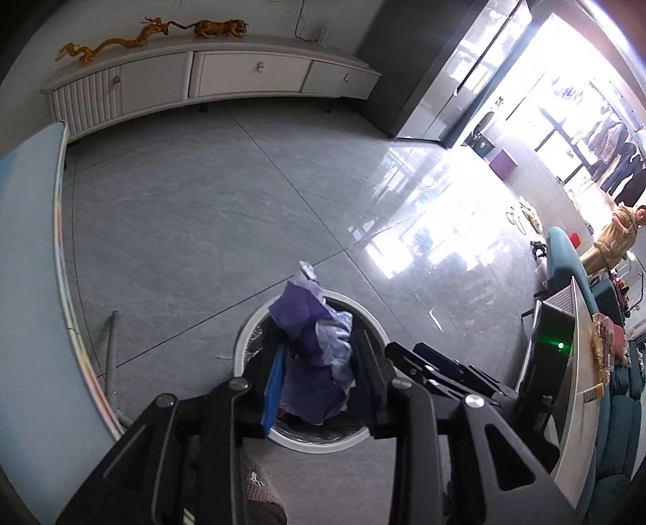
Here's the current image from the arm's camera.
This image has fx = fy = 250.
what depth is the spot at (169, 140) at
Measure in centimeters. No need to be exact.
78
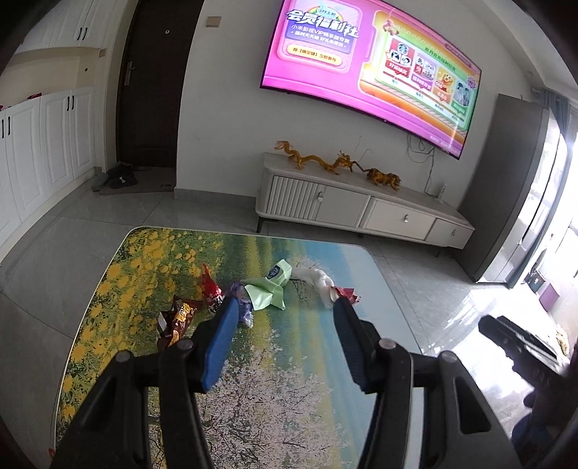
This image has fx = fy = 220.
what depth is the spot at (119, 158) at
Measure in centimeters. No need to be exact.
171
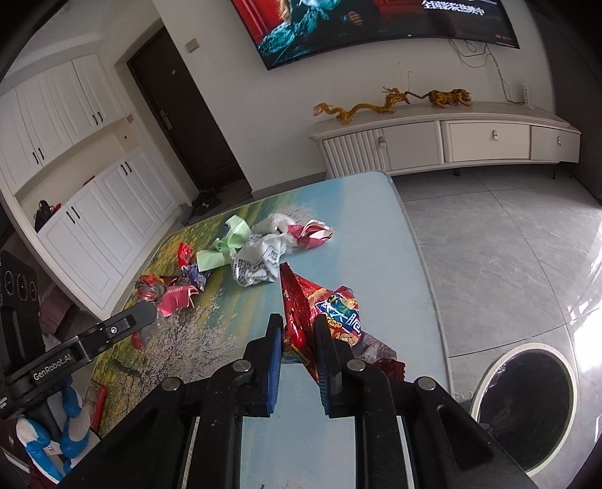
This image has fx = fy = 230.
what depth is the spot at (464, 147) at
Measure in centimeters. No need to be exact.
88
